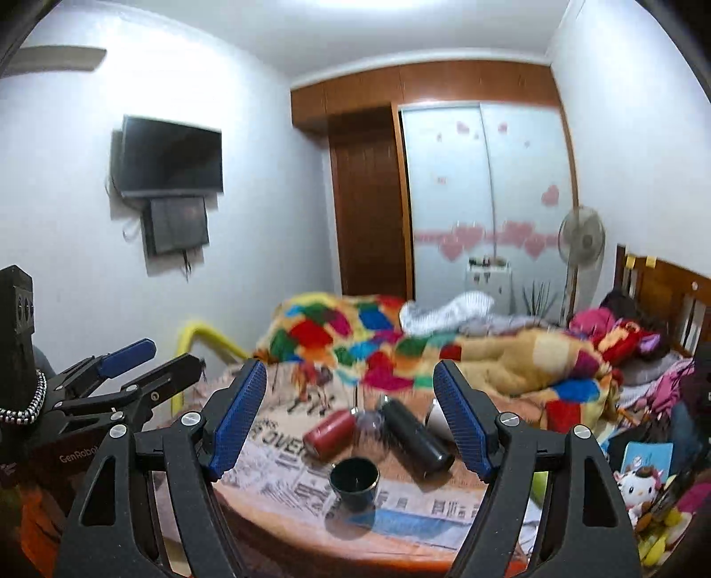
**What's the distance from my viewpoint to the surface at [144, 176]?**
3.3 feet.

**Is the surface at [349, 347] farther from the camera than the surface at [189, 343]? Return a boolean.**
False

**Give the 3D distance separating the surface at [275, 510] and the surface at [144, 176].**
4.8 feet.

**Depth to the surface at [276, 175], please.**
7.2 feet.

